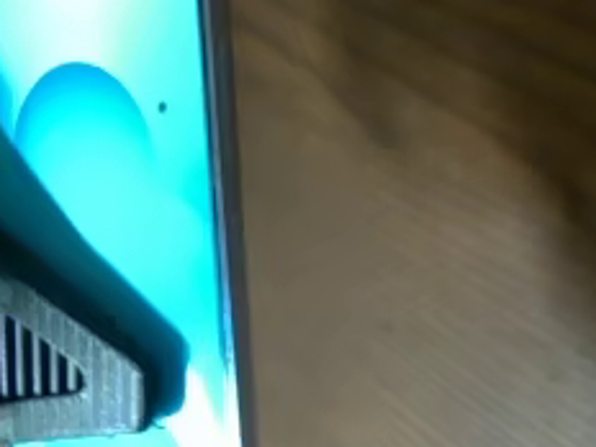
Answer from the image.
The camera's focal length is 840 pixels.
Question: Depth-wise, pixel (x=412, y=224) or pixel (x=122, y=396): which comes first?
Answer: pixel (x=122, y=396)

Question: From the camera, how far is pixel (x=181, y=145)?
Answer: 0.147 meters

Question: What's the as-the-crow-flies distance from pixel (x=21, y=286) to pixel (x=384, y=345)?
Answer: 0.154 meters

